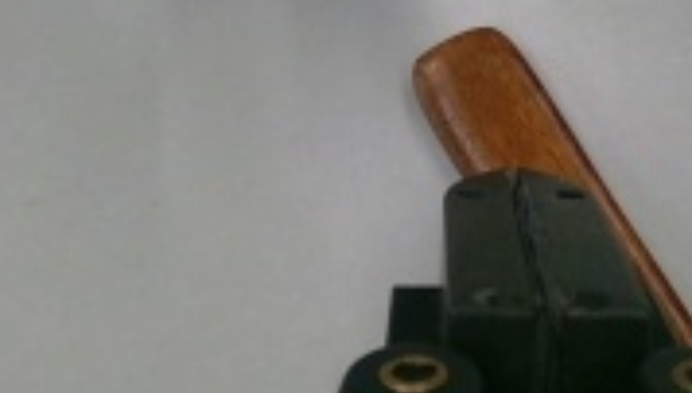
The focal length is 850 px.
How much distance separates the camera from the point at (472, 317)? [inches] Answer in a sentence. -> Relative to the camera, the point at (472, 317) sits at a depth of 2.8 inches.
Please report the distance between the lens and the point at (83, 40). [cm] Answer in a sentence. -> Looking through the camera, the point at (83, 40) is about 13.8 centimeters away.
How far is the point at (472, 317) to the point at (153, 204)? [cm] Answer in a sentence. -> A straight line from the point at (472, 317) to the point at (153, 204) would be 6.7 centimeters long.
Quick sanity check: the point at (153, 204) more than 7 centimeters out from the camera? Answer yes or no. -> Yes.
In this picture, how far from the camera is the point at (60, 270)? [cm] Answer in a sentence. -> Measured from the camera, the point at (60, 270) is 12.4 centimeters away.
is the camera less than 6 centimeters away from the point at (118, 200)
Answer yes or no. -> No.
